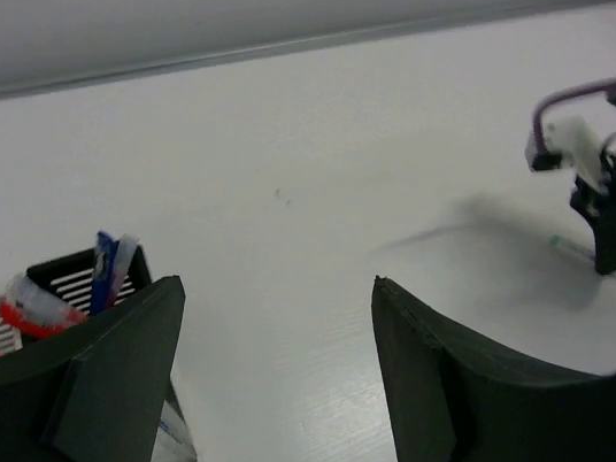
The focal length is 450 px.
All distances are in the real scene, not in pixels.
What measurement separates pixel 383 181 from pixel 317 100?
0.471ft

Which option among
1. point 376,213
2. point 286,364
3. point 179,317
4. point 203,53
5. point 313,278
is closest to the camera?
point 179,317

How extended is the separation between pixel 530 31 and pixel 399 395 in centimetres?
78.6

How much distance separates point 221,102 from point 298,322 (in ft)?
0.966

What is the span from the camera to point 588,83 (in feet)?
2.212

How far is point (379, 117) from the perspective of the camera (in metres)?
0.576

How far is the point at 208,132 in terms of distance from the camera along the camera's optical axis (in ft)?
1.721

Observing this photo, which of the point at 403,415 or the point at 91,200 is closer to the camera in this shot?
the point at 403,415

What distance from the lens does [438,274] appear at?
0.464 metres

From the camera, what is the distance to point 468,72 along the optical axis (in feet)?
2.129

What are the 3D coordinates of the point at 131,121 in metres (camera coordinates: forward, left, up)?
(0.519, 0.206, 0.128)

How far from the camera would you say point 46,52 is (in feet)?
1.801

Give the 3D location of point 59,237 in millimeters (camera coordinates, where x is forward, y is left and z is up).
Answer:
(429, 242, -6)

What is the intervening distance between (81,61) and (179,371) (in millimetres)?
436

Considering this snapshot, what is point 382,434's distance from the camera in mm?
375

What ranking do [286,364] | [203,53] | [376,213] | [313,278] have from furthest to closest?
[203,53] > [376,213] > [313,278] > [286,364]

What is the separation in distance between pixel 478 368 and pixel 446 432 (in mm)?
15

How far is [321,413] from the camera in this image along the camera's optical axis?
1.236ft

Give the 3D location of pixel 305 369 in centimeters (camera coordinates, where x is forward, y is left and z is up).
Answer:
(39.4, 0.3, -12.2)

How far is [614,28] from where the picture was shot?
766mm

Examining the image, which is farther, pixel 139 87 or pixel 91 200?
pixel 139 87

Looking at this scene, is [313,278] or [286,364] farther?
[313,278]
